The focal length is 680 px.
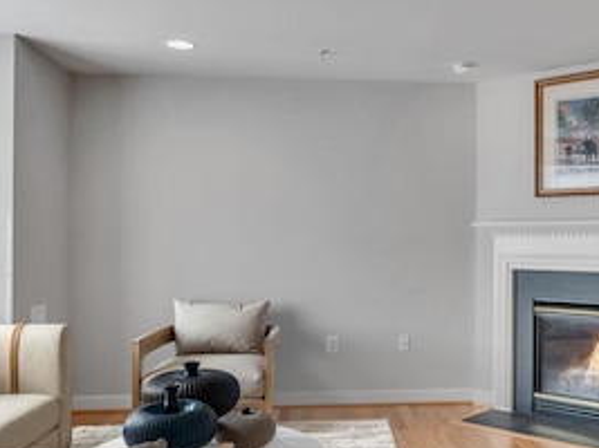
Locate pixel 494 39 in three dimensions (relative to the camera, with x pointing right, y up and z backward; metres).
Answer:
(1.13, 1.06, -3.84)

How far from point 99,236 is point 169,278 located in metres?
0.56

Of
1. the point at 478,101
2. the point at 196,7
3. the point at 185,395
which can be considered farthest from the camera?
the point at 478,101

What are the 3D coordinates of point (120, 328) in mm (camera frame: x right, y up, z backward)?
(-1230, -739, -5016)

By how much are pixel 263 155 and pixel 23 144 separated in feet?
5.07

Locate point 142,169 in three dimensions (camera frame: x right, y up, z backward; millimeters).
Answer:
(-1078, 385, -5048)

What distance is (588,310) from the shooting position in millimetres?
4298

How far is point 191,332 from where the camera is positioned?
449 cm

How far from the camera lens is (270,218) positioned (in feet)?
16.5

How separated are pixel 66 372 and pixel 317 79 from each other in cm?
262

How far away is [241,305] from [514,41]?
2.43 metres

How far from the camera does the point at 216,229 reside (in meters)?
5.04

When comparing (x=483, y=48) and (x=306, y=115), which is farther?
(x=306, y=115)

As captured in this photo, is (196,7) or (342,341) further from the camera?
(342,341)

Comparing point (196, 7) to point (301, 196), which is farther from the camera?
point (301, 196)

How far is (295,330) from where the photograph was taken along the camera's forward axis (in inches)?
196

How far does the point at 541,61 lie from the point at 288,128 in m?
1.83

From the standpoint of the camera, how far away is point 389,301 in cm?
496

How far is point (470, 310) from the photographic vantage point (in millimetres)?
4926

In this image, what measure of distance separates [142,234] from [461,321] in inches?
93.7

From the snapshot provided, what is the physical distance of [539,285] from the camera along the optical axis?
14.8 feet

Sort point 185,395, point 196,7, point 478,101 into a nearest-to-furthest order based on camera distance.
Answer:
point 185,395 → point 196,7 → point 478,101

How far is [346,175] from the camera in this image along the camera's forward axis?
16.4 ft
